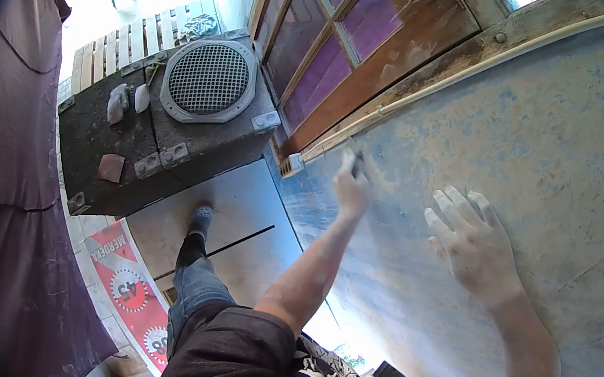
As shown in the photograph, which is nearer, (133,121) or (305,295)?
(305,295)

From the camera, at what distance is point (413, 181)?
1.313 feet

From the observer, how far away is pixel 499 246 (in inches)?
9.22

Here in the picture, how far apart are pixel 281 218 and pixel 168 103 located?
0.887 metres

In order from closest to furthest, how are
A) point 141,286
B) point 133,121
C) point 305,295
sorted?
point 305,295, point 133,121, point 141,286

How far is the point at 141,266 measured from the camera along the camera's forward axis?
109.0 centimetres

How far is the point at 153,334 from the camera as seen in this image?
104.5 cm

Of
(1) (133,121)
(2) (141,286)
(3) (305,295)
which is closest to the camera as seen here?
(3) (305,295)

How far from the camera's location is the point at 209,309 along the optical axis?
1.539ft

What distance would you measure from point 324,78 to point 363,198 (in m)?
0.415

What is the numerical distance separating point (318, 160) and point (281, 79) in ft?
1.263

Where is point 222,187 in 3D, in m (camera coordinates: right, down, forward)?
(-0.427, -0.008, 1.305)

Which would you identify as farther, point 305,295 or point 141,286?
point 141,286

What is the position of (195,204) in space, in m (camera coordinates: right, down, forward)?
(-0.561, 0.077, 1.241)

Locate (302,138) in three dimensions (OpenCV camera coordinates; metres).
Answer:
(0.000, -0.160, 0.798)

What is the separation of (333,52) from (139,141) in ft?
2.108

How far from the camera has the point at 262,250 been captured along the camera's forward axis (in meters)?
1.408

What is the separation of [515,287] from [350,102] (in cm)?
44.6

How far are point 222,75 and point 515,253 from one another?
0.884 metres

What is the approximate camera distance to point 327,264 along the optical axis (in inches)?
16.38

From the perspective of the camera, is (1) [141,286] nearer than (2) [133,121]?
No

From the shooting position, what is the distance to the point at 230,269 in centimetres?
129.5

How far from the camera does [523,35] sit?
5.68 inches
